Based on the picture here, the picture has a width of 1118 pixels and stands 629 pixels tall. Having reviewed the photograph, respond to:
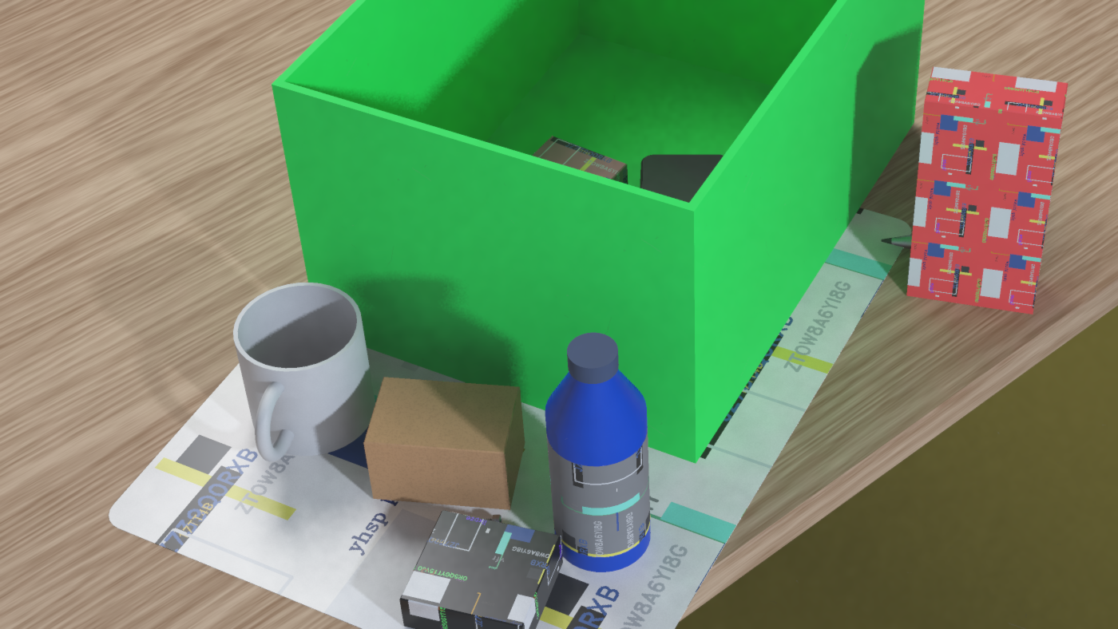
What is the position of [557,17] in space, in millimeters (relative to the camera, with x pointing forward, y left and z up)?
(1647, 1, 241)

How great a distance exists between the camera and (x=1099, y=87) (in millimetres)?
1611

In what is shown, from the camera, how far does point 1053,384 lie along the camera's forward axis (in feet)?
8.265

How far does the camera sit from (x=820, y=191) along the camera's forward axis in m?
1.414

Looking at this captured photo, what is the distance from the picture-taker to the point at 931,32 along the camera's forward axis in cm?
167.6

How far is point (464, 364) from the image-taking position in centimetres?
139.4

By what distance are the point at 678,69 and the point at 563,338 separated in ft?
1.320

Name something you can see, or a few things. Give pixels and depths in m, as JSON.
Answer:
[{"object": "mug", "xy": [312, 393], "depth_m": 1.324}]

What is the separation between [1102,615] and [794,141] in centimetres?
113.0

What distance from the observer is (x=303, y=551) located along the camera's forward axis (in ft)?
4.274

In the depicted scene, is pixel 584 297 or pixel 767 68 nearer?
pixel 584 297

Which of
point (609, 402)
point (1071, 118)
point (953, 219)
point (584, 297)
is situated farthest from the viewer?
point (1071, 118)

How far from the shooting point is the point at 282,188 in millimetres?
1572

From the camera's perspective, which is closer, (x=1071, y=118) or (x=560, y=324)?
(x=560, y=324)

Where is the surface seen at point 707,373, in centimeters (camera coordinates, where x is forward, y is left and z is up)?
(130.4, -9.5, -3.8)

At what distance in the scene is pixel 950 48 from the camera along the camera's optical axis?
165.9cm

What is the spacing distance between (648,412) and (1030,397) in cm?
128.8

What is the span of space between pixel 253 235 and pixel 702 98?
14.75 inches
